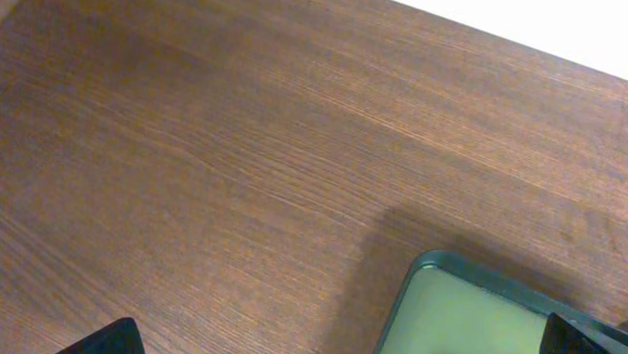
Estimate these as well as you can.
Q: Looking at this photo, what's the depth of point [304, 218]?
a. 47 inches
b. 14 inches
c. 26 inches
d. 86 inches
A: b
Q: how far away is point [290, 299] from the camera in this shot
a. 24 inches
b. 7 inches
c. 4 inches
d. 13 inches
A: d
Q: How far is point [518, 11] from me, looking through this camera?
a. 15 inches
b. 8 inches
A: a
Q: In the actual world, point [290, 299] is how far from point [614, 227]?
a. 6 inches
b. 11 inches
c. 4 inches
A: b
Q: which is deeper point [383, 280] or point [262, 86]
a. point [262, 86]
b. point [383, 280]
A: a
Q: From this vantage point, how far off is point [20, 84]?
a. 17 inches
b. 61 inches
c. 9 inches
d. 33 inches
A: a
